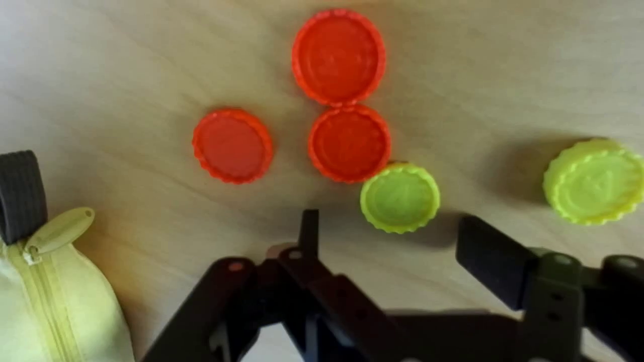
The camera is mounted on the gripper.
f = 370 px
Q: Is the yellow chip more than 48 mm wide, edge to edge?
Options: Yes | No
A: No
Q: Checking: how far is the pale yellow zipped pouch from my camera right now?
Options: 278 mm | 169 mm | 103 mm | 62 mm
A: 169 mm
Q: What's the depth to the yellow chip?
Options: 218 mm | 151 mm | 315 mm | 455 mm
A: 151 mm
